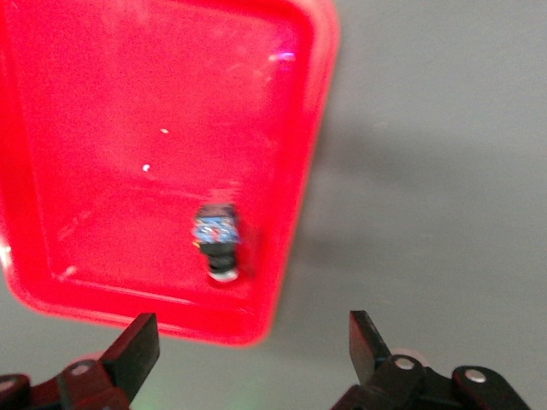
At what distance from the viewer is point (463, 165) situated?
0.905ft

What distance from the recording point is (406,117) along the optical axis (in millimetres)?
261

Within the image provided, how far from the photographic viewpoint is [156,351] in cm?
15.1

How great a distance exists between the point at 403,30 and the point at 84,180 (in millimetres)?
292

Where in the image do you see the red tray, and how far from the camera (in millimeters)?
(127, 103), 266 millimeters

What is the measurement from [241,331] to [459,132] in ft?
0.92

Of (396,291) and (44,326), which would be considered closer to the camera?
(396,291)

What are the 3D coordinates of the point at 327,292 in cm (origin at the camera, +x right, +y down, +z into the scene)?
(5.4, 8.8, 34.6)

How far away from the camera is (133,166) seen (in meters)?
0.29

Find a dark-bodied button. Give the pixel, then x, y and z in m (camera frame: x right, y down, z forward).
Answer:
(217, 238), at (-0.050, 0.026, 0.286)

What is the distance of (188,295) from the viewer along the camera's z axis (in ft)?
1.17

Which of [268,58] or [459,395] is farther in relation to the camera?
[268,58]

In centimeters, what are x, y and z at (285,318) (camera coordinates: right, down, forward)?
(1.1, 12.1, 36.6)

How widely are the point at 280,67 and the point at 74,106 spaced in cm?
17.1

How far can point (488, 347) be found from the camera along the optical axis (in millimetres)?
369

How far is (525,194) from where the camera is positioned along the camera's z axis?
285 mm

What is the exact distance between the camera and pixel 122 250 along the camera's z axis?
33.5 centimetres

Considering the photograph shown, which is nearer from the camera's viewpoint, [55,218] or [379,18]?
[379,18]

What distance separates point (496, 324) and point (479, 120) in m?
0.23
